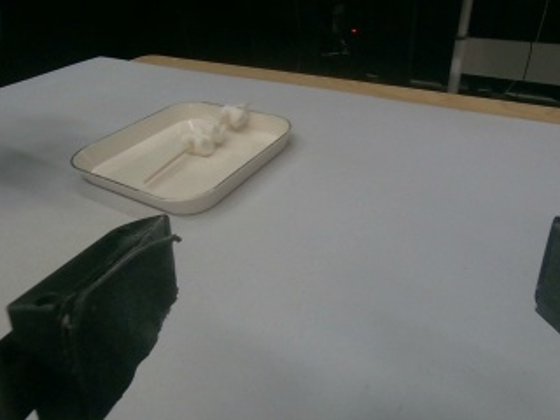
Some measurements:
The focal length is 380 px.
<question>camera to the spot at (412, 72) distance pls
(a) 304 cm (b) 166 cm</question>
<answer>(b)</answer>
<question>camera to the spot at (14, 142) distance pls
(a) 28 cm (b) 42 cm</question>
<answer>(b)</answer>
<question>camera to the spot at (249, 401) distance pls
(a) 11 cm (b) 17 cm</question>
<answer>(b)</answer>
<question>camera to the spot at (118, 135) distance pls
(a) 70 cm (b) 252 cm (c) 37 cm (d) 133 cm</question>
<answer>(c)</answer>
